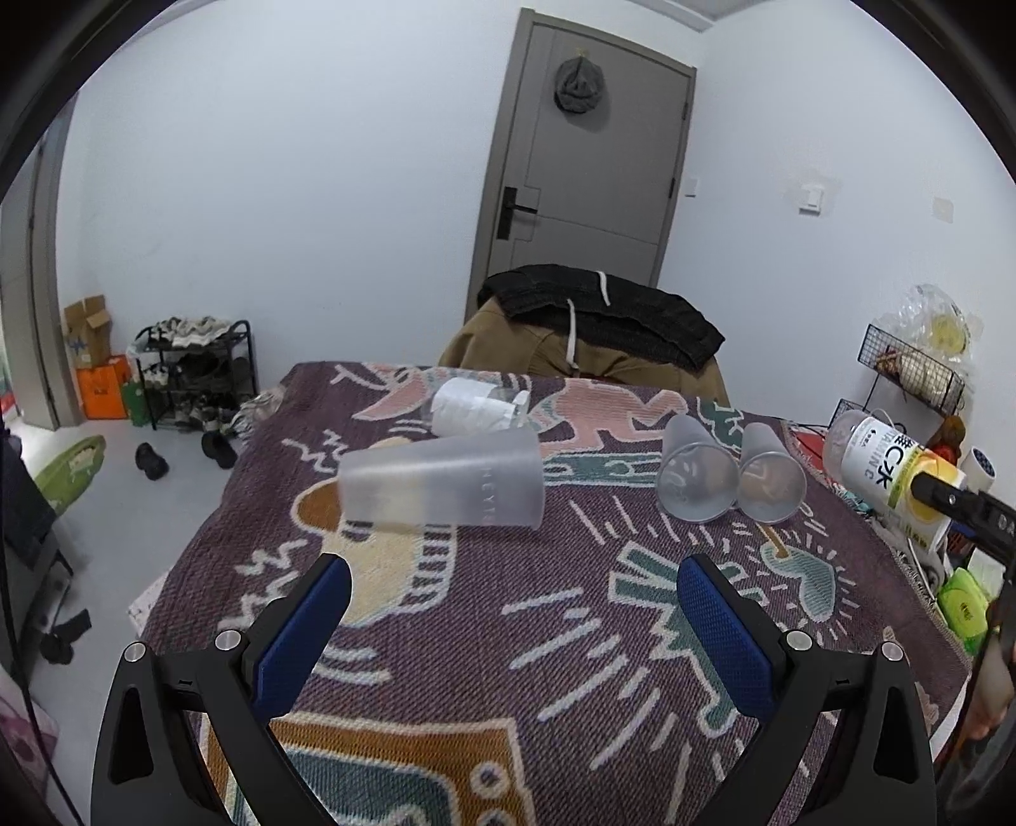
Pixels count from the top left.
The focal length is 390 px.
[INFO] distance from camera to the patterned purple blanket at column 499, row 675: 20.7 cm.
[INFO] the frosted cup at column 488, row 477 real width: 6.6 cm.
